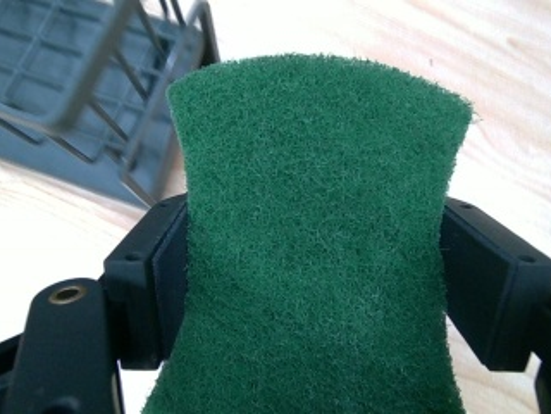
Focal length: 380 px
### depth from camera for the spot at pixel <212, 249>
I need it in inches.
3.2 in

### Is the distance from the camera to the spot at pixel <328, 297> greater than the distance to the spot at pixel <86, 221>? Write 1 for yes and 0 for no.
0

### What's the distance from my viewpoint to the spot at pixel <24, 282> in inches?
7.7 in

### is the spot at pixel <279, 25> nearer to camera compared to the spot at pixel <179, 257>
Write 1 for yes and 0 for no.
0

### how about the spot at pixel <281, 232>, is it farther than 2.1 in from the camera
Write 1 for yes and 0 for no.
1

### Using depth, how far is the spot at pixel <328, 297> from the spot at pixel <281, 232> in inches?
0.7 in

